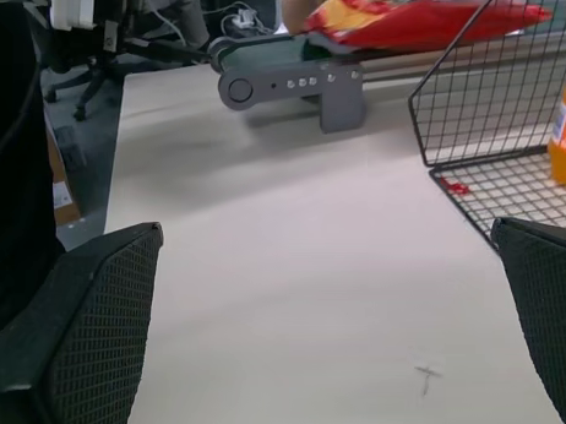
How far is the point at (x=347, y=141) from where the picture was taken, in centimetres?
47 cm

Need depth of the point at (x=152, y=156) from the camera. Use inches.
19 in

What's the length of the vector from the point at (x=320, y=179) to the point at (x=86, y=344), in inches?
14 in

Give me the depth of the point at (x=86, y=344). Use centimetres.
7 cm

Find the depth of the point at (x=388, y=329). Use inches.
11 in

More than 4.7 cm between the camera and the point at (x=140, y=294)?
yes

